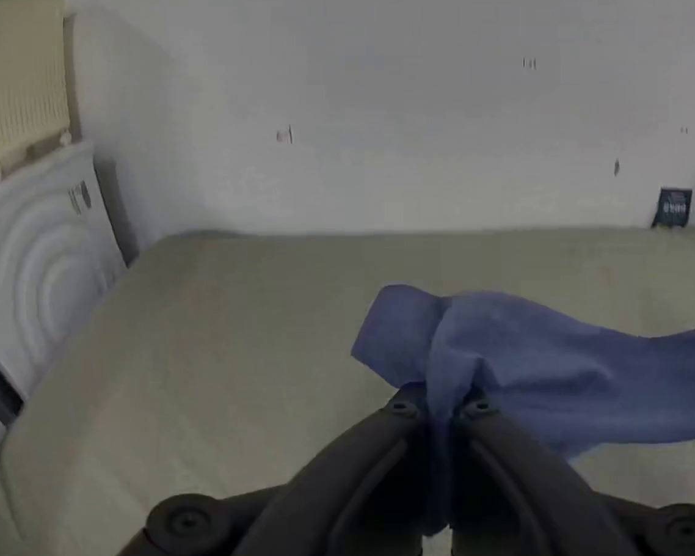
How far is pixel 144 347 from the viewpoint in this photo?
0.598 meters

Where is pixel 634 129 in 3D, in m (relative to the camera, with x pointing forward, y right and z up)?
(0.707, 0.827, 0.439)

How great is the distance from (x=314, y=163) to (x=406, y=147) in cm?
24.9

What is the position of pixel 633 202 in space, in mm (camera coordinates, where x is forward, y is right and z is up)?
(833, 912, 235)

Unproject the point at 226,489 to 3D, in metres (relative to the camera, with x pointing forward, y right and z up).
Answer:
(0.374, -0.164, -0.258)

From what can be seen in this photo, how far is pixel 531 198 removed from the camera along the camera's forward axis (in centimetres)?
87.9

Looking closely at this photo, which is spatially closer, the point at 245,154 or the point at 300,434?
the point at 300,434

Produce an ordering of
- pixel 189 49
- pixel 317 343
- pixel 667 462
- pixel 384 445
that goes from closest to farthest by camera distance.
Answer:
pixel 384 445, pixel 667 462, pixel 317 343, pixel 189 49

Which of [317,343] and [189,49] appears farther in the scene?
[189,49]

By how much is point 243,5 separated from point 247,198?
0.531 m

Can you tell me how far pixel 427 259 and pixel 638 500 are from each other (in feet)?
2.094

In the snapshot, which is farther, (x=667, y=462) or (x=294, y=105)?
(x=294, y=105)

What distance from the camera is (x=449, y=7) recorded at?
635 mm

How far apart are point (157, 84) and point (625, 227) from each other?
1506 mm

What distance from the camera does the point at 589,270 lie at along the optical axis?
0.662 meters

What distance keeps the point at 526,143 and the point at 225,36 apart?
2.843ft

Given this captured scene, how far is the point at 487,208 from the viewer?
0.912 metres

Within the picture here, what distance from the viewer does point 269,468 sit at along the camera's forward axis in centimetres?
39.8

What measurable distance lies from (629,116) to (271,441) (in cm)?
116.5

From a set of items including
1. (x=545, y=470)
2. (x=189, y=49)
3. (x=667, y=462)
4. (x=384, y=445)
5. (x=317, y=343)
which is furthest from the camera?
(x=189, y=49)

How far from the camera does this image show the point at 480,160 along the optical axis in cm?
84.1

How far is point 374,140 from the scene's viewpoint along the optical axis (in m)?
0.851

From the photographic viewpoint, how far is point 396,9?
0.659m
